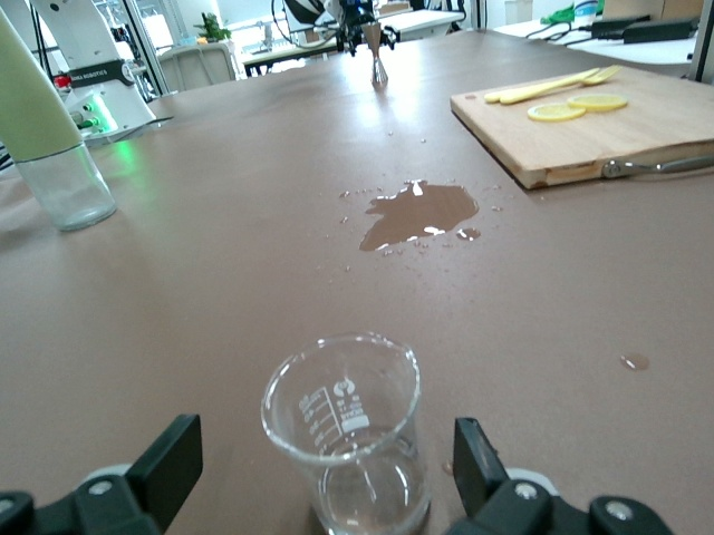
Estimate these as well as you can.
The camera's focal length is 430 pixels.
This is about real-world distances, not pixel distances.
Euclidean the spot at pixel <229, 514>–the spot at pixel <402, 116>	60 centimetres
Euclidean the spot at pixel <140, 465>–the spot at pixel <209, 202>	41 centimetres
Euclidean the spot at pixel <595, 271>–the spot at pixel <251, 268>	24 centimetres
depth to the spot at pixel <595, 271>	25 centimetres
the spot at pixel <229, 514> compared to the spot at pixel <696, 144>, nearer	the spot at pixel <229, 514>
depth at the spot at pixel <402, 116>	66 centimetres
